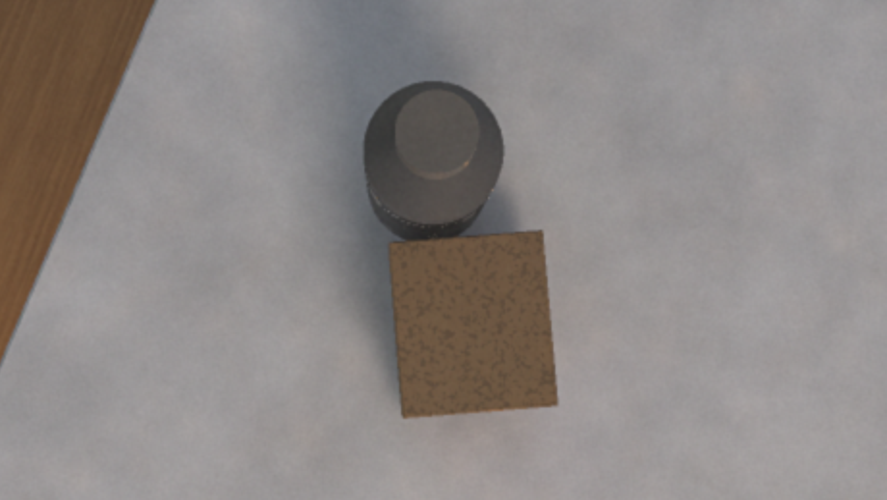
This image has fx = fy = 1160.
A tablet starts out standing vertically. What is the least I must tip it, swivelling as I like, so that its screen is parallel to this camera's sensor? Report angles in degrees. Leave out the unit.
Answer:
83
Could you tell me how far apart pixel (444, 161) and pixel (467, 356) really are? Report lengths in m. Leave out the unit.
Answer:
0.087
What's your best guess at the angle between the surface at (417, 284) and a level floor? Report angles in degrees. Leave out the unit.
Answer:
0
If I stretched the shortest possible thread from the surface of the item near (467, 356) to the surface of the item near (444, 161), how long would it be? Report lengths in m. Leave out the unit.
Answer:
0.004
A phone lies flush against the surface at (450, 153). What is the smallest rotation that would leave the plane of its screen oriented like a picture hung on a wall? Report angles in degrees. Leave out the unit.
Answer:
90
